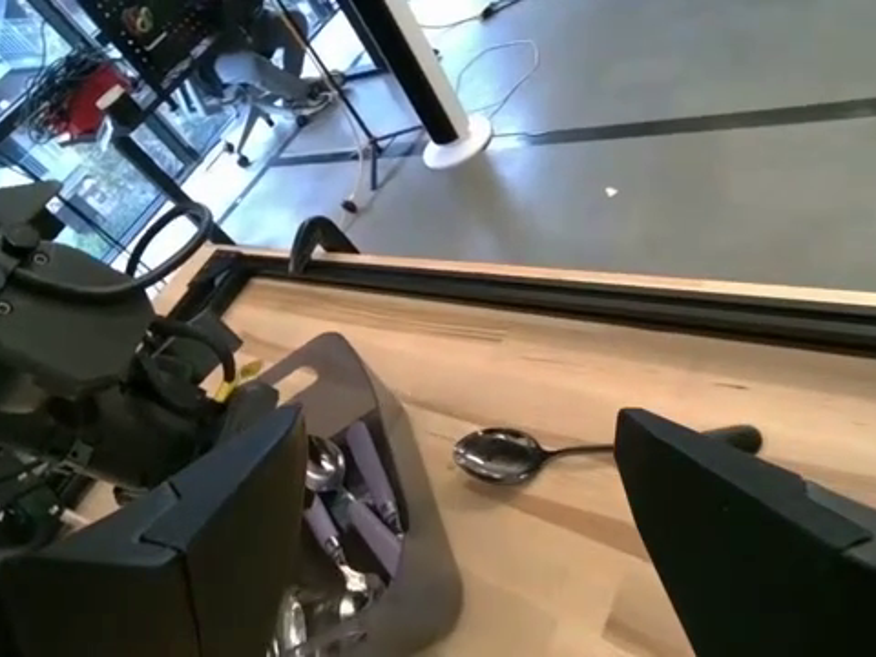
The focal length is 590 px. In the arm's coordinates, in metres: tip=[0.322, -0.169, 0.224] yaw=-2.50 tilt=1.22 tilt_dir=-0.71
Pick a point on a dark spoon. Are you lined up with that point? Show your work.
Dark spoon: pixel (499, 453)
Spot straight below the gripper: below the image
Offset right in the image ≈ -0.079 m
Offset up in the image ≈ 0.143 m
Image right, in the arm's axes = (cos(yaw), sin(yaw)) = (cos(-2.50), sin(-2.50)) = (-0.801, -0.598)
Image up, in the arm's axes = (-sin(yaw), cos(yaw)) = (0.598, -0.801)
Move = offset right · image right + offset up · image up = -0.079 · (-0.801, -0.598) + 0.143 · (0.598, -0.801) = (0.149, -0.067) m
New position = tip + move = (0.322, -0.169) + (0.149, -0.067) = (0.471, -0.236) m
Length of the move = √(0.149² + (-0.067)²) = 0.163 m
Lined up (within 0.02 m)? 0.163 ≥ 0.02, so no
